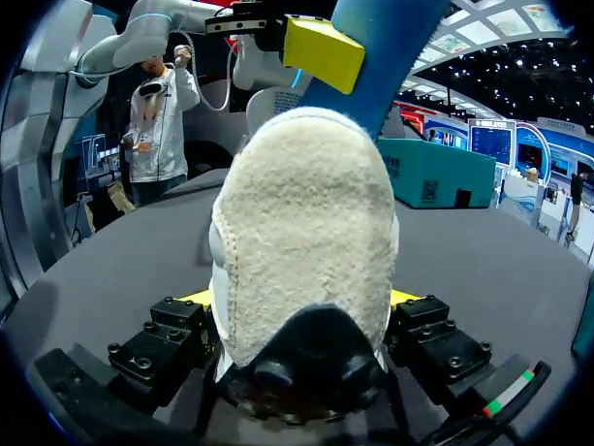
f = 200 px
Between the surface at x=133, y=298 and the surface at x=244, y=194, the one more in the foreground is the surface at x=244, y=194.
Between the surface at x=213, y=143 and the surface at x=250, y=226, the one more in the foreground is the surface at x=250, y=226.
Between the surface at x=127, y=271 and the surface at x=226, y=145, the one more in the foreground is the surface at x=127, y=271.
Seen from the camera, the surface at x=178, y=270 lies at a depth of one hundred eighty-five millimetres.
